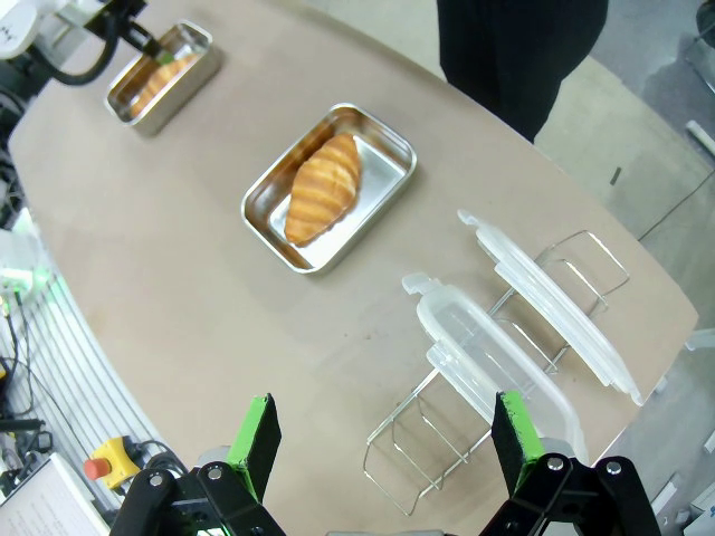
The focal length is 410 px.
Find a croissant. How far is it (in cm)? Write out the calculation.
Location: (326, 184)
Edge pixels: (285, 226), (358, 153)
Size in pixels = sqrt((358 - 285)^2 + (226 - 153)^2) = 103 px
Actual size: about 12.0 cm
Distance = focal length * actual size / size in pixels = 410 * 12.0 / 103 = 47.8 cm
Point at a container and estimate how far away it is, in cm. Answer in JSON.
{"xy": [388, 156], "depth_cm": 47.1}
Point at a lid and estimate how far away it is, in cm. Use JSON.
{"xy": [515, 267], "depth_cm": 28.0}
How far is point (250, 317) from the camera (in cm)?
47.4
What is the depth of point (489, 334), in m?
0.406
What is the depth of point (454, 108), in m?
0.474
